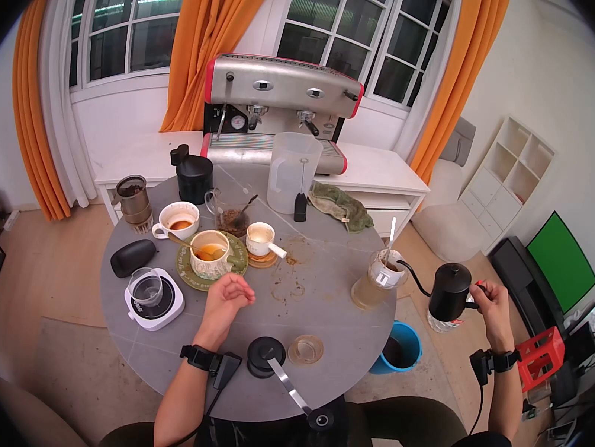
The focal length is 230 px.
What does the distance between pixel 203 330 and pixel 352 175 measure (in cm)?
106.4

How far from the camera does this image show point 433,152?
1.55 meters

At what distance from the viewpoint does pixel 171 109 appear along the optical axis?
0.96 metres

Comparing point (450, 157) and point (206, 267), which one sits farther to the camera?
point (450, 157)

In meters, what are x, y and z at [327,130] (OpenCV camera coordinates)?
(0.144, -0.456, 1.048)

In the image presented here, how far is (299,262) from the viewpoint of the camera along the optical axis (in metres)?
0.56

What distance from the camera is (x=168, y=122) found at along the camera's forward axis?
3.330ft

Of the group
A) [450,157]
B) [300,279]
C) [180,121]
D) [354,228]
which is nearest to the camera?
[300,279]

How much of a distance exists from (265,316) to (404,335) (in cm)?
85.8

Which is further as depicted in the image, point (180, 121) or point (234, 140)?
point (180, 121)

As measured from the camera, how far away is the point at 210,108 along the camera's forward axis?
0.79 meters

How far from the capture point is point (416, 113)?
4.871 ft

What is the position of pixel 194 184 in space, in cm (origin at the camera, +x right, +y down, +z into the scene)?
(-29.3, -11.2, 60.0)

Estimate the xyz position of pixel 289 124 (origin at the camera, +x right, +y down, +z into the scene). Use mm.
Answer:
(-39, -477, 1038)

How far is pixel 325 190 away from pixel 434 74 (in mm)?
1454

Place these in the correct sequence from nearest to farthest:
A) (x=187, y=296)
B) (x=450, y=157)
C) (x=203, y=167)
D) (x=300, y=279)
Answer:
(x=187, y=296), (x=300, y=279), (x=203, y=167), (x=450, y=157)

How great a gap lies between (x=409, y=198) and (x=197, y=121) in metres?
1.47

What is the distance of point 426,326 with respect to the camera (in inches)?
49.94

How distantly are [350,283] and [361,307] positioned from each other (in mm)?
68

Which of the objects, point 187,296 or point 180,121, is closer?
point 187,296

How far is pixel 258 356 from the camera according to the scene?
27.8 cm

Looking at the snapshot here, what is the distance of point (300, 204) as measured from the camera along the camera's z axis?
24.14 inches

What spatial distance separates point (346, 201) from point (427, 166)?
4.310 ft
